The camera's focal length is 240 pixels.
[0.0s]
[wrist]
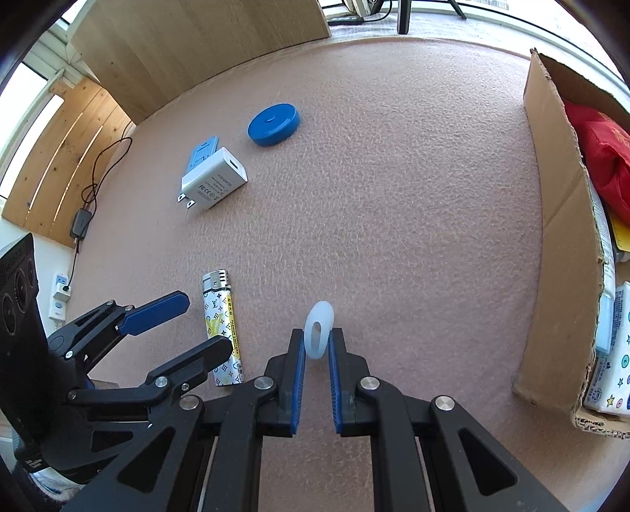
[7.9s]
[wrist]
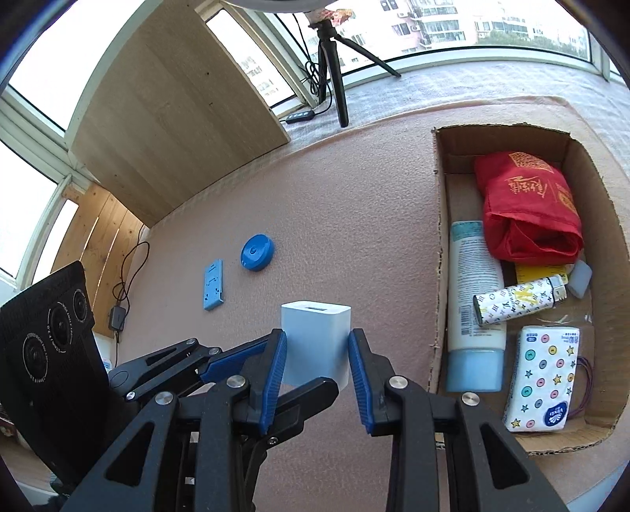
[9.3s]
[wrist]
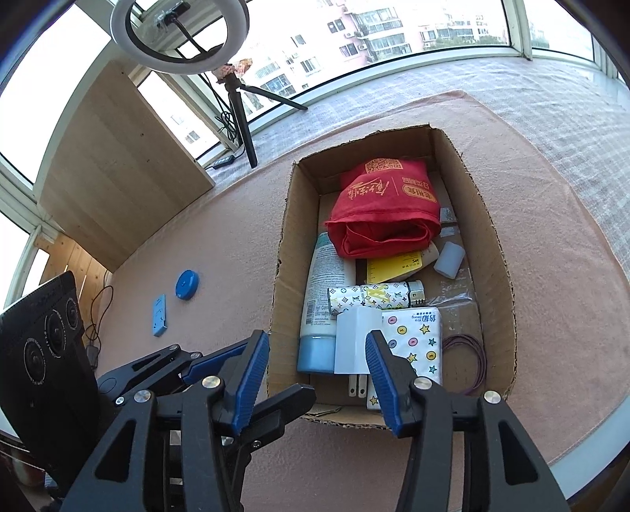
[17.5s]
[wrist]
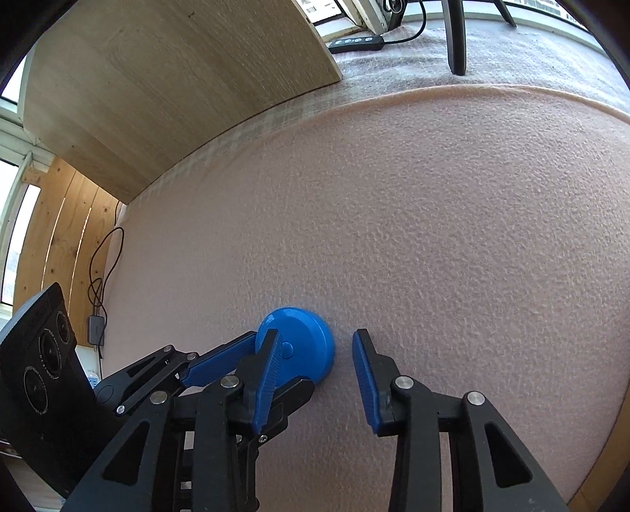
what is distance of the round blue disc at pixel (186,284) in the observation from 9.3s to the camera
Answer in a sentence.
Relative to the camera, the round blue disc at pixel (186,284) in the observation from 9.3s sits at a depth of 34.6 cm.

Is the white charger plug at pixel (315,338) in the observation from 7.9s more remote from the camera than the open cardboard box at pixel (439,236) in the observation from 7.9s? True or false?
False

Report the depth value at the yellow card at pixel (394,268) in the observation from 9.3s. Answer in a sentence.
The depth at the yellow card at pixel (394,268) in the observation from 9.3s is 19.9 cm.

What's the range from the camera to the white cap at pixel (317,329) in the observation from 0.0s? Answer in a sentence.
Relative to the camera, the white cap at pixel (317,329) in the observation from 0.0s sits at a depth of 11.7 cm.

